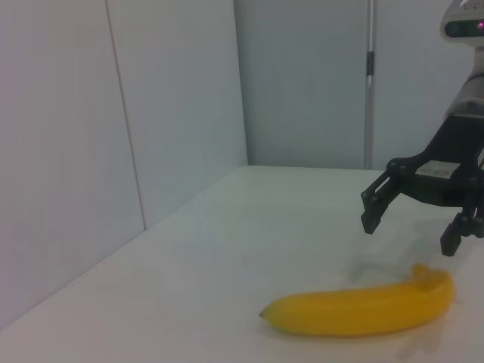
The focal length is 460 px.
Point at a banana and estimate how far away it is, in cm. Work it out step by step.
Pixel: (362, 308)
Edge pixels: (277, 329), (454, 286)
Size in pixels = sqrt((454 - 277)^2 + (329 - 286)^2) = 182 px
Real size: about 17.0 cm
Distance from the camera = focal length * real size / size in pixels = 460 * 17.0 / 182 = 43.0 cm
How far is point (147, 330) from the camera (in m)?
0.44
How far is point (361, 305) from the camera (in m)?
0.40
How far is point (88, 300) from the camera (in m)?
0.50
